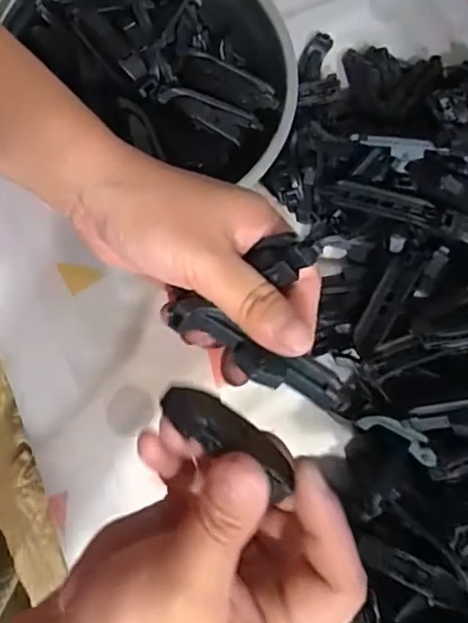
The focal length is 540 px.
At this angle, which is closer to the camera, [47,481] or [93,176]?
[93,176]

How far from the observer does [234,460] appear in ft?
0.678

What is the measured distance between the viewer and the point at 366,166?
39.4cm

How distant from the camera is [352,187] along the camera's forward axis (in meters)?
0.385

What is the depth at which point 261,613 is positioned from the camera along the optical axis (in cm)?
22.0

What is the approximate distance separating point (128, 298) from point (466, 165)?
0.235 meters

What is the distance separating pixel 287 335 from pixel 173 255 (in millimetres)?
53

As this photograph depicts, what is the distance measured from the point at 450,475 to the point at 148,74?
292 millimetres

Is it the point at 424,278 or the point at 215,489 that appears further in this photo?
the point at 424,278

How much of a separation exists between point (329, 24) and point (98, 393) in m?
0.332

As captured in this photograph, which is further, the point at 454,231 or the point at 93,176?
the point at 454,231

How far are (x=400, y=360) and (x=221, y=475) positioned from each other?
19.8 centimetres

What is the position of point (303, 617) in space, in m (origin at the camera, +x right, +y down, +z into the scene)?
(0.019, 0.096, 0.216)

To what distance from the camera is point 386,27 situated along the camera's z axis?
1.425ft

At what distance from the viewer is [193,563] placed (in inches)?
8.19

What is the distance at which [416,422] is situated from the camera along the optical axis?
14.38 inches

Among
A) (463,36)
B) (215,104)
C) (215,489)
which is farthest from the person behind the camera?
(463,36)

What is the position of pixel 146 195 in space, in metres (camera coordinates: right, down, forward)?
(-0.036, -0.048, 0.216)

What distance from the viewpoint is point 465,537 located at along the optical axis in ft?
1.169

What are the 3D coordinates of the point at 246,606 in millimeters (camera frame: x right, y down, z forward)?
(1, 96, 219)

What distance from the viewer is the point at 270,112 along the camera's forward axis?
0.352 meters

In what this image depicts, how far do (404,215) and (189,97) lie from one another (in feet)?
0.533

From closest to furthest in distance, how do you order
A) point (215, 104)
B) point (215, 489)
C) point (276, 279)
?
1. point (215, 489)
2. point (276, 279)
3. point (215, 104)
